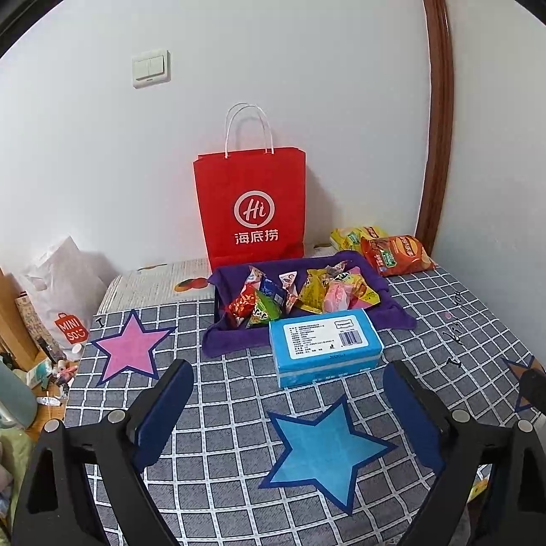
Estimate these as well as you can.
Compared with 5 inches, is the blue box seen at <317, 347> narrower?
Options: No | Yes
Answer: Yes
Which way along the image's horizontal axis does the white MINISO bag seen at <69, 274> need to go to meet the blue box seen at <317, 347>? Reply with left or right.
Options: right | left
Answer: right
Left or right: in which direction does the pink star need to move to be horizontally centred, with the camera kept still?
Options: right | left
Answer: right
